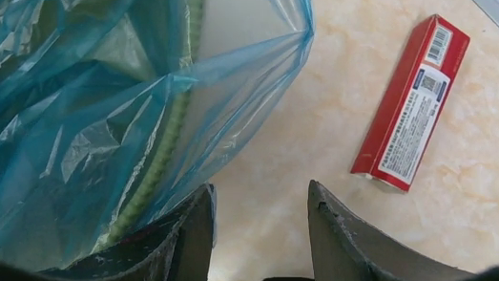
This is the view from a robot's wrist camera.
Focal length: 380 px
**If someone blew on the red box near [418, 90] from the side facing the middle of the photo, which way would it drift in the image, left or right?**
right

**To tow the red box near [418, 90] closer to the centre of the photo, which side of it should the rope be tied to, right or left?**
left

